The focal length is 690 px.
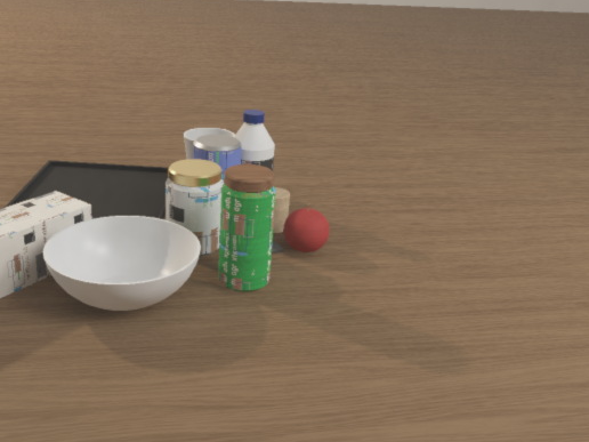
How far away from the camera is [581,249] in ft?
3.266

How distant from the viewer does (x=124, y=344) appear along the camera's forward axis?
69.4cm

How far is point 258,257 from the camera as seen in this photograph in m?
0.789

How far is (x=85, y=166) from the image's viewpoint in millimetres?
1137

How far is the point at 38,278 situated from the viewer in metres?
0.791

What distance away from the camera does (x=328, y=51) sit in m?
2.327

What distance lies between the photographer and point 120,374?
0.649 meters

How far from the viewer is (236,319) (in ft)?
2.474

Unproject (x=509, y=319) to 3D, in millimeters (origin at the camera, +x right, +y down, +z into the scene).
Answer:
(247, 113, 802)

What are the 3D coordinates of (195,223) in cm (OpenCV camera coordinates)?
(-12.4, 0.3, 85.6)

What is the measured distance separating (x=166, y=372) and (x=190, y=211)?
0.816 ft

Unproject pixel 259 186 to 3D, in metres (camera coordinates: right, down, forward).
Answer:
(-0.039, -0.038, 0.755)

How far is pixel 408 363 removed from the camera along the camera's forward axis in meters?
0.704
